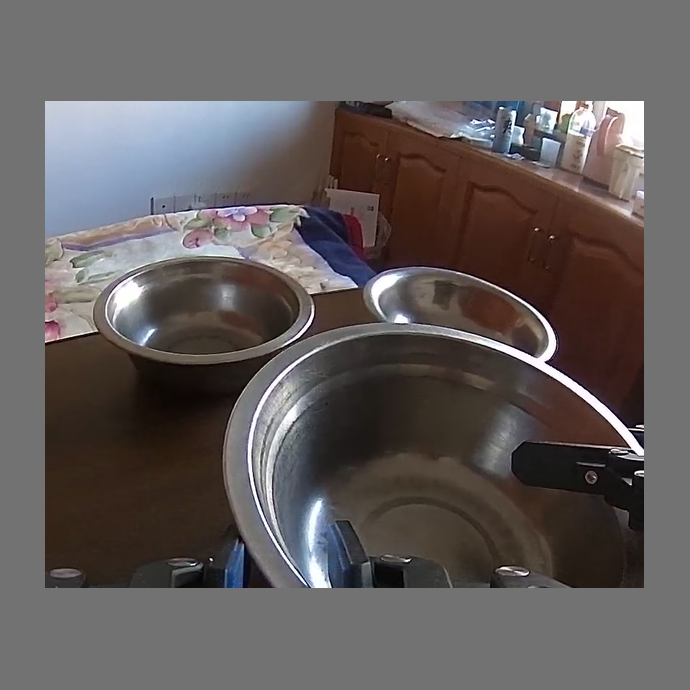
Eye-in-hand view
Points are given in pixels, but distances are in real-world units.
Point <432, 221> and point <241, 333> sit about 1488 millimetres from each other.
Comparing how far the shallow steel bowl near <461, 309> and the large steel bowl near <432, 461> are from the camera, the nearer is the large steel bowl.
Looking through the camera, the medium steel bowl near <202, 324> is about 350 millimetres away.
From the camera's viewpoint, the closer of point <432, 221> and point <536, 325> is point <536, 325>.
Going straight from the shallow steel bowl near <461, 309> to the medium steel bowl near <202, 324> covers 186 millimetres.
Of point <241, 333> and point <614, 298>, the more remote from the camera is point <614, 298>.
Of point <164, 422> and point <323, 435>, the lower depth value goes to point <323, 435>.
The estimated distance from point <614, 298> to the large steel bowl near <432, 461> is 1153 millimetres.
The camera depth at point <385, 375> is 229 millimetres.
